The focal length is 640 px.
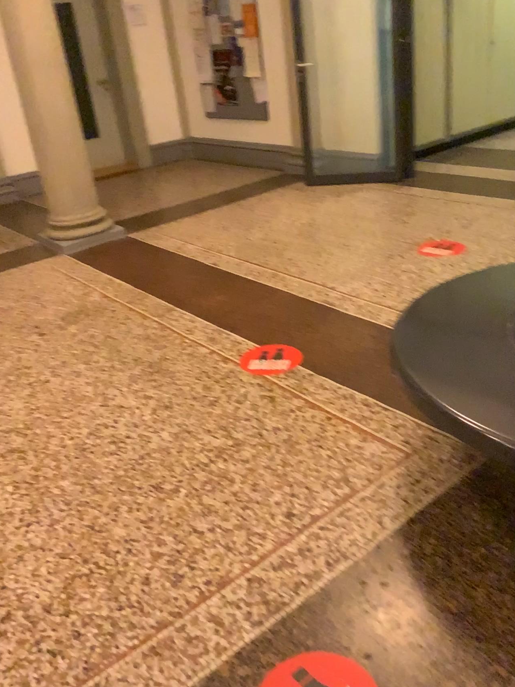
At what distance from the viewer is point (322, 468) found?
226 centimetres

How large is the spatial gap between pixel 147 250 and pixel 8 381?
6.32ft

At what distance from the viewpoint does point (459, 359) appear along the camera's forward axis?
194cm

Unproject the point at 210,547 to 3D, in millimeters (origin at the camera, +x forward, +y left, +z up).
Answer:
(1972, 140, -616)

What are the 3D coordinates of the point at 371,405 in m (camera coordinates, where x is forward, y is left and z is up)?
(2.57, -0.45, -0.25)

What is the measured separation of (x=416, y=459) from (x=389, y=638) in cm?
72

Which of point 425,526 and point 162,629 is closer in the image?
point 162,629

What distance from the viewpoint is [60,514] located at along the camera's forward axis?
2.18 metres

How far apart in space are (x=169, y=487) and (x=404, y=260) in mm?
2357

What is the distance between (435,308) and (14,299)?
290 centimetres

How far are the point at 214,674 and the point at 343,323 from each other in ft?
6.49

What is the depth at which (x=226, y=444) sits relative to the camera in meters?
2.46

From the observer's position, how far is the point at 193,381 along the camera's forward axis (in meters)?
2.93

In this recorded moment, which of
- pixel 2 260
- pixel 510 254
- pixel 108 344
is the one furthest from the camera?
pixel 2 260

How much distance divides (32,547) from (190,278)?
2364 mm

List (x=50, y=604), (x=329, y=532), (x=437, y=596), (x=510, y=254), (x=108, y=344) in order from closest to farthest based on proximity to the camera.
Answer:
(x=437, y=596)
(x=50, y=604)
(x=329, y=532)
(x=108, y=344)
(x=510, y=254)

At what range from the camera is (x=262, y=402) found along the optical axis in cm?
270

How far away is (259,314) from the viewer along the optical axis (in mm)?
3493

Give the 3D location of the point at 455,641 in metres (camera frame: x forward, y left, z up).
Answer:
(1.59, -0.48, -0.72)

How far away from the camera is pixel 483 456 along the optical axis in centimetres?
210

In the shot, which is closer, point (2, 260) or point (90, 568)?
point (90, 568)

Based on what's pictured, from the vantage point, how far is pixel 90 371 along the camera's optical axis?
312 centimetres

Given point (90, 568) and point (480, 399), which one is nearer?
point (480, 399)
